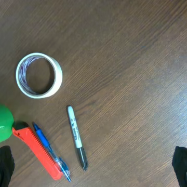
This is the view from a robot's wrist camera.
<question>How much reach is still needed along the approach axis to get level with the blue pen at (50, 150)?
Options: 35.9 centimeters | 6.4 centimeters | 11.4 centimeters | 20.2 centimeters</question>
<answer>20.2 centimeters</answer>
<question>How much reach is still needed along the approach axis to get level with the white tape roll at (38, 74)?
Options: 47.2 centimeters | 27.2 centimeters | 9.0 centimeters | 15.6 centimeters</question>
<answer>27.2 centimeters</answer>
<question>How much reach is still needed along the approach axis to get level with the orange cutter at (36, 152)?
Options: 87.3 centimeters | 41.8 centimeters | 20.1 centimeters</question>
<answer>20.1 centimeters</answer>
